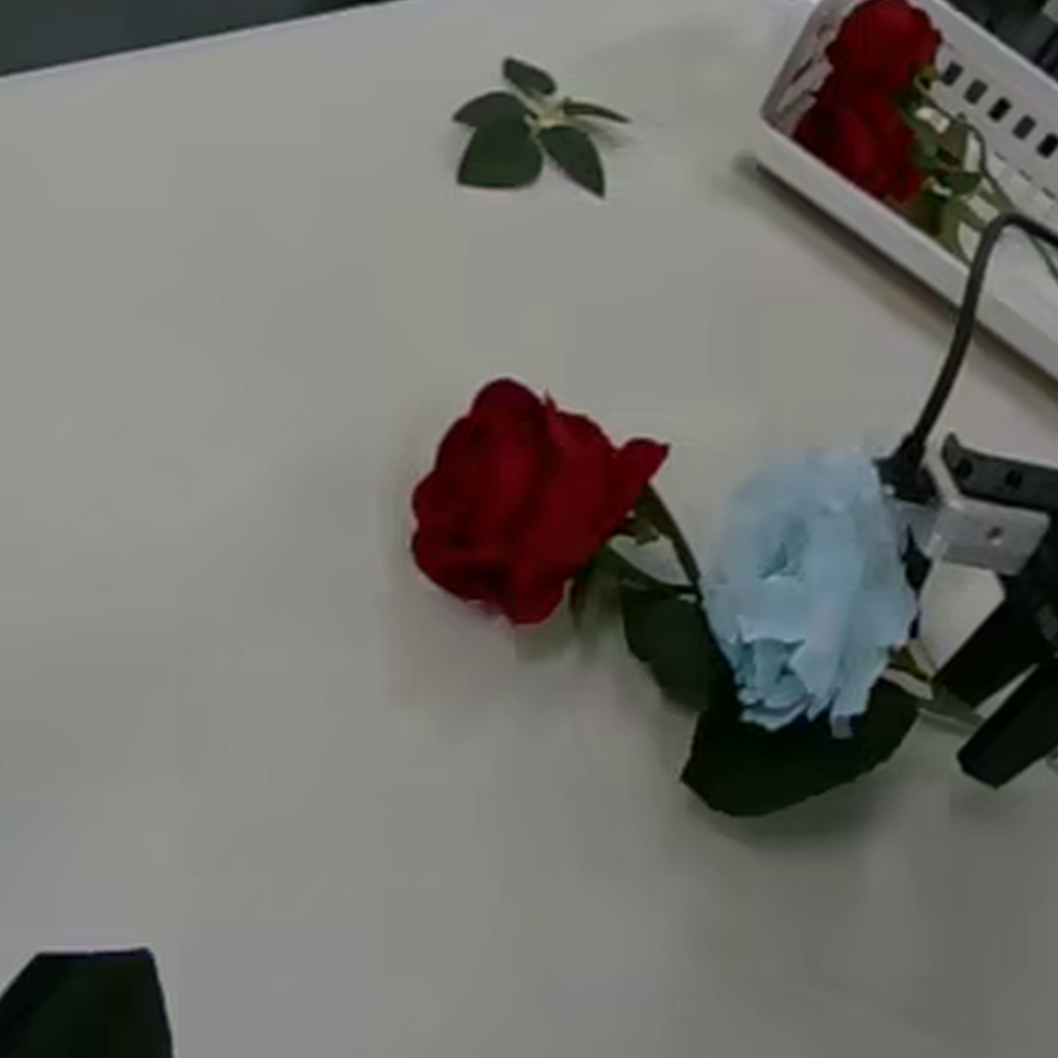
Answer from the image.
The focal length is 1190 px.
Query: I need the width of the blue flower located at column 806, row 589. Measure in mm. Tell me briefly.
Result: About 78 mm across.
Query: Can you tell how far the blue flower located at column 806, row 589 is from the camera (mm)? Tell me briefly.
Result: The depth is 420 mm.
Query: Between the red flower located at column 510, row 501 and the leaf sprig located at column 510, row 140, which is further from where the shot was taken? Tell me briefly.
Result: The leaf sprig, by depth.
